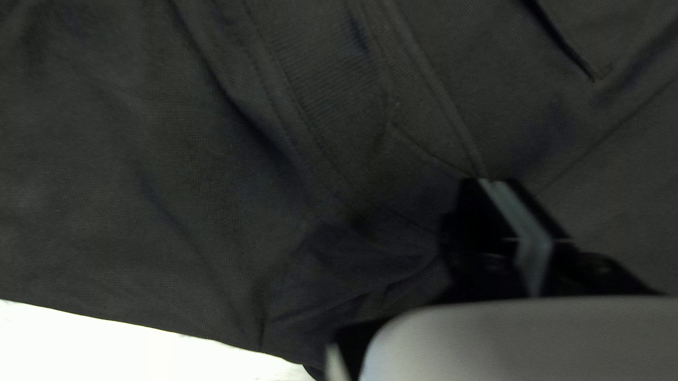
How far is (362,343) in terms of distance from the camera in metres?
0.10

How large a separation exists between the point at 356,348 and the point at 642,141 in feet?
0.59

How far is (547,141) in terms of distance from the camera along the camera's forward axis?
0.606ft

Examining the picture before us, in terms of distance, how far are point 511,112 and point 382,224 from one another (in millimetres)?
66

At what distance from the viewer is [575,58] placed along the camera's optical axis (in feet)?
0.55

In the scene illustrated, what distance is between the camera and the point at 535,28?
0.522ft

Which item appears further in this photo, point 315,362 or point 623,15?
point 315,362

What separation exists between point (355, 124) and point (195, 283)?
94mm

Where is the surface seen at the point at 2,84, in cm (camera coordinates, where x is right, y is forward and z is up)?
(-9.7, 12.3, 3.1)

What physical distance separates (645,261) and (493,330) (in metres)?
0.25

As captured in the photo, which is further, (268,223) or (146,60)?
(268,223)

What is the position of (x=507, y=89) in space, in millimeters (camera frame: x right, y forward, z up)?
(62, 171, 37)

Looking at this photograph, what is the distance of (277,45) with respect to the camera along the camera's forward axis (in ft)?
0.44

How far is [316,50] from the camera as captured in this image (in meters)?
0.14

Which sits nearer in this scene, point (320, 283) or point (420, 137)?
point (420, 137)

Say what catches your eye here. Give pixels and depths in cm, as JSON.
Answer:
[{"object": "creased t-shirt", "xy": [122, 147], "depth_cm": 14.4}]

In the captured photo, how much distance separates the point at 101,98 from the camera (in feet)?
0.44

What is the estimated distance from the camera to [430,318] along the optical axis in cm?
7.9
